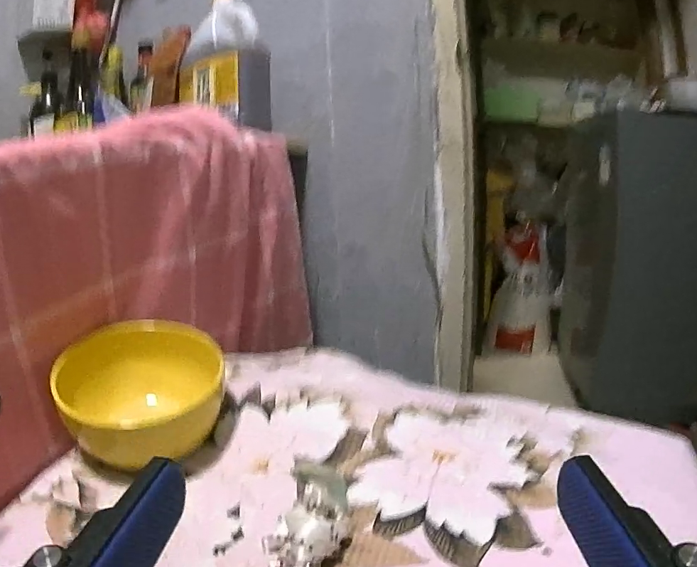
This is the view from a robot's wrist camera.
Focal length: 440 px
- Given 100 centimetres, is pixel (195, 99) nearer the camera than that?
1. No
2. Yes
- 2. Yes
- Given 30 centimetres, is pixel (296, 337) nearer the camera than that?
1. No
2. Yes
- 1. No
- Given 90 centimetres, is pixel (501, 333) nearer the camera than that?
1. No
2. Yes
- 1. No
